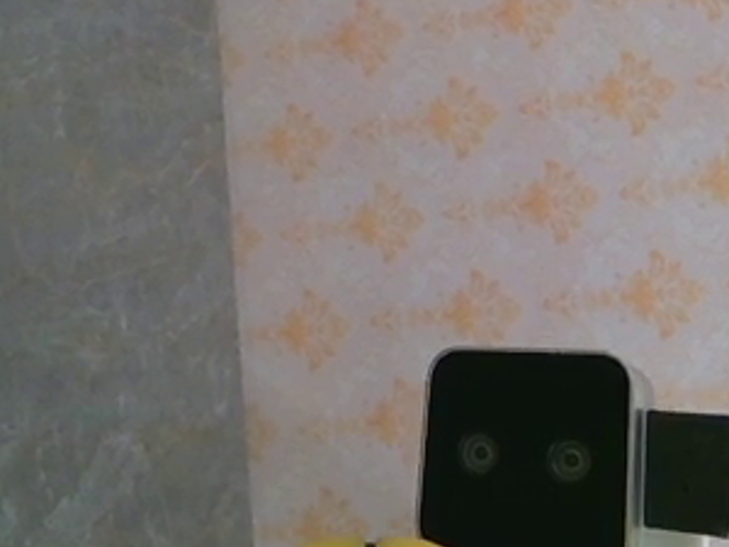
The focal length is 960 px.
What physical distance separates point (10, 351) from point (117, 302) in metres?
0.098

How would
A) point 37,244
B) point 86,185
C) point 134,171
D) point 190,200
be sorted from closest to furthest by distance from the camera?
1. point 37,244
2. point 86,185
3. point 134,171
4. point 190,200

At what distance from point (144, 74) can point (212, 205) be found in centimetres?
11.1

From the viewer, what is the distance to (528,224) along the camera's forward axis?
0.675 metres

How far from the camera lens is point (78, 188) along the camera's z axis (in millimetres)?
458

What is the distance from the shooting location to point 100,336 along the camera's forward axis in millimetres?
463

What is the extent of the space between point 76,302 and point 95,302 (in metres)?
0.019

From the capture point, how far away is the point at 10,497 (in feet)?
1.244

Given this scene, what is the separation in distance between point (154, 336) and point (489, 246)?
26.4 centimetres

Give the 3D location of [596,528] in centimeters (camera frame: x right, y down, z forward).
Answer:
(4.2, 4.6, 17.5)

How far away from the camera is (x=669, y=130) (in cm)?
65.7

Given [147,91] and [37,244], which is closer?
[37,244]

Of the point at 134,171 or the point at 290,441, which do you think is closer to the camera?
the point at 134,171

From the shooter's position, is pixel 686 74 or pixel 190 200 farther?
pixel 686 74

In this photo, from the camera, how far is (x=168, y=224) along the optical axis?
554 millimetres

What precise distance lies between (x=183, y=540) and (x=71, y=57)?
10.42 inches

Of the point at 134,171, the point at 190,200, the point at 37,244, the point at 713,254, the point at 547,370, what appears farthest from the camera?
the point at 713,254

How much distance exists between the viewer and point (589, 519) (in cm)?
17.6

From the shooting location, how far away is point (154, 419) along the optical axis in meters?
0.510

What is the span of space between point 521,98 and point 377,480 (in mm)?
291

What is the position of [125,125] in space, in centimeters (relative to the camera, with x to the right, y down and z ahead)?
(-13.0, -8.0, 51.3)

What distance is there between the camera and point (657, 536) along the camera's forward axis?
0.177 meters

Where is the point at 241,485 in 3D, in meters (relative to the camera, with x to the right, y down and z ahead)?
(-0.080, 0.137, 0.625)
